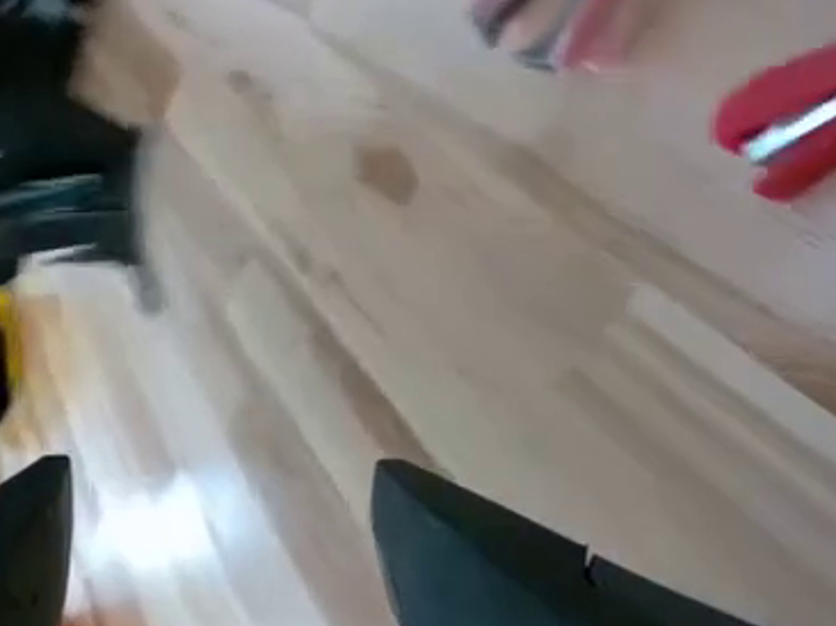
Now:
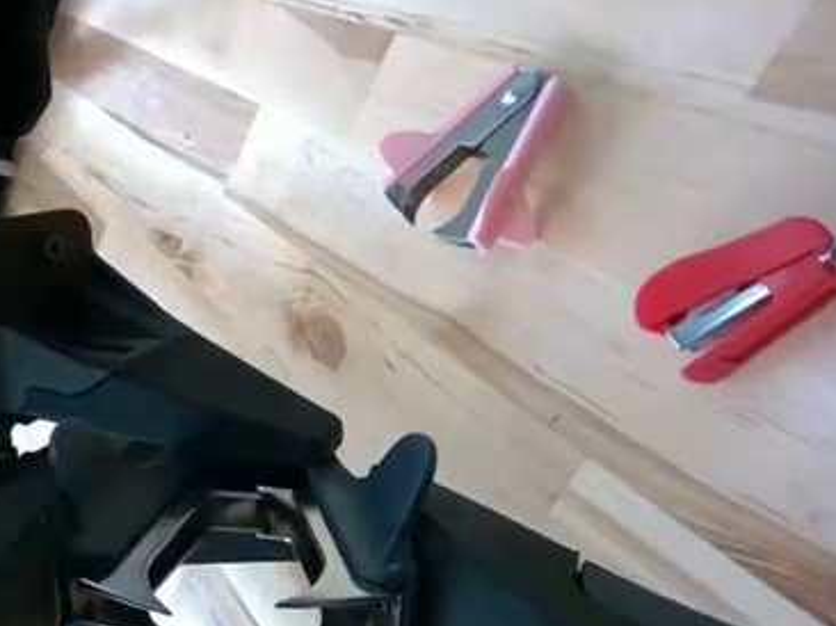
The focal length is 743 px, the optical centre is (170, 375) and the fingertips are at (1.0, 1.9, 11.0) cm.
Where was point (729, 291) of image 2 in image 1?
[817, 99]
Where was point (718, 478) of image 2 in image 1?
[775, 297]
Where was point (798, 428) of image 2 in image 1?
out of view
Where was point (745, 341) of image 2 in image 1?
[829, 153]
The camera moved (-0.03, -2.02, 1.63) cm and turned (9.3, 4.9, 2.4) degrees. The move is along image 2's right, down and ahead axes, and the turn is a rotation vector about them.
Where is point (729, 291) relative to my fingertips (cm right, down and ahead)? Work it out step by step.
In image 1: (817, 99)
Lens distortion: small
With the camera's turn undone = (817, 99) rotated by (-9.3, -4.9, -2.4) degrees = (679, 220)
Parallax in y = 220 - 291 = -71 px
Pixels from centre = 220 - 375 = -155 px
Depth = (focal length · move down - pixels from centre · move ahead) / parallax = (743 · (-2.02) - (-155) · 1.63) / (-71) = (-1500.86 - (-252.65)) / (-71) = -1248.21 / (-71) = 17.6 cm
Right of the camera ≈ 13.4 cm
Down from the camera ≈ -2.0 cm
Offset = (right, down, depth) - fingertips = (13.4, -2.0, 17.6) - (1.0, 1.9, 11.0) = (12.4, -3.9, 6.6) cm
Would the fingertips close on that exact spot? no
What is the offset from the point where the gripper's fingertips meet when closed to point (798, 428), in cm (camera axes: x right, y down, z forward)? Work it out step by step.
In image 1: out of view, so can't triangulate
Depth ≈ 16.7 cm
Right of the camera ≈ 14.3 cm
Down from the camera ≈ 1.2 cm
Offset = (right, down, depth) - fingertips = (14.3, 1.2, 16.7) - (1.0, 1.9, 11.0) = (13.3, -0.7, 5.7) cm
Would the fingertips close on that exact spot? no
